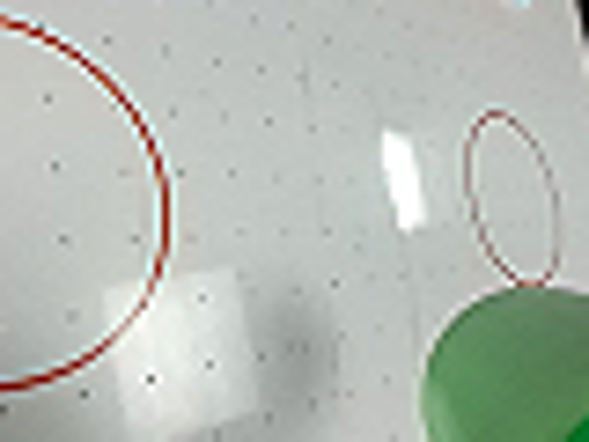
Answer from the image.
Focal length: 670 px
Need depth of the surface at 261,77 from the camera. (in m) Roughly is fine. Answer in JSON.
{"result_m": 0.31}
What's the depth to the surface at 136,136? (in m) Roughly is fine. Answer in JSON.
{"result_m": 0.26}
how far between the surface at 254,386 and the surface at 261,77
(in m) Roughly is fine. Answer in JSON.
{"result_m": 0.14}
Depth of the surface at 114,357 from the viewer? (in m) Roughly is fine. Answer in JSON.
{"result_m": 0.23}
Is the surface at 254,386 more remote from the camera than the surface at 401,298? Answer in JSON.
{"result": false}
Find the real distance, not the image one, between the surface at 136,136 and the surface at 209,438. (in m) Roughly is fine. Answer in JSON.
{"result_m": 0.12}
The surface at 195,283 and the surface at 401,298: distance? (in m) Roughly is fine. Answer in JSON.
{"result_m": 0.13}
